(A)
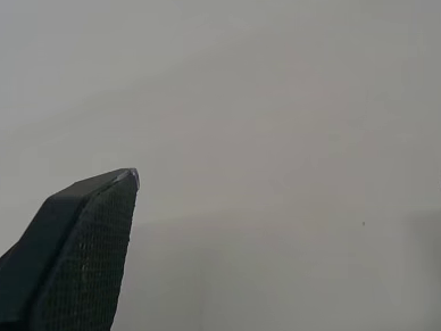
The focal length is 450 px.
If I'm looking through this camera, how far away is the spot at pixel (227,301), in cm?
Approx. 11.1 centimeters.

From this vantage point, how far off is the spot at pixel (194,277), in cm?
Approx. 11.4 centimeters.

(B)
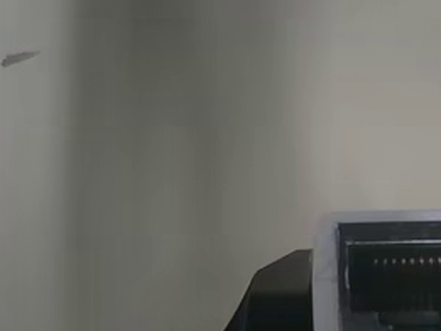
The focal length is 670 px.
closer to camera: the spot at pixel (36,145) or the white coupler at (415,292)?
The white coupler at (415,292).

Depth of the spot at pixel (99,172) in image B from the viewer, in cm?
Approx. 11.6 centimeters.

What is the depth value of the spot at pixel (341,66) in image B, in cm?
Approx. 12.6 centimeters.

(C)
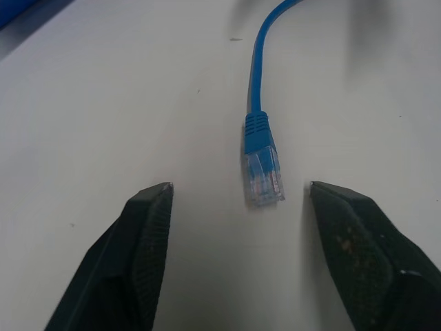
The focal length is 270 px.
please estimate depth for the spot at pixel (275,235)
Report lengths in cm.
Approx. 9.5 centimeters.

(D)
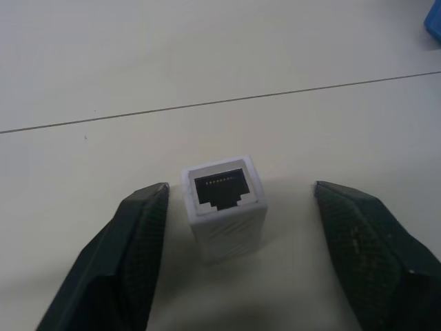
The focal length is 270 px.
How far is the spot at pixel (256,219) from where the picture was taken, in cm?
Approx. 7.7 centimeters.

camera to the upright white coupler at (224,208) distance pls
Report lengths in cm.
Approx. 7.3 centimeters.

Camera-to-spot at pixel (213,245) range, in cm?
Approx. 8.0 centimeters.

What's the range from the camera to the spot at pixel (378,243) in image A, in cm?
Approx. 11.5 centimeters.

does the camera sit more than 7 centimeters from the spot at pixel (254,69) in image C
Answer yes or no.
Yes.

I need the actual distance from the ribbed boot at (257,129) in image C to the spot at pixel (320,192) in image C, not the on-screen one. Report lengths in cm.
Approx. 3.3 centimeters.

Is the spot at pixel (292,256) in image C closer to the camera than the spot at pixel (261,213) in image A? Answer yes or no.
Yes.

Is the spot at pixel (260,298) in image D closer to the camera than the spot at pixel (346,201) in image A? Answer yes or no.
Yes.

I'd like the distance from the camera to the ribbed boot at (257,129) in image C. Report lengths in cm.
Approx. 10.5 centimeters.

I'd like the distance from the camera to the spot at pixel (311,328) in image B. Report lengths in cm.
Approx. 7.0 centimeters.

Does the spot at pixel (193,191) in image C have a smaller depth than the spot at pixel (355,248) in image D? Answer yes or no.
No.

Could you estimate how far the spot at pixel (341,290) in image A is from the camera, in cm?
Approx. 11.0 centimeters.

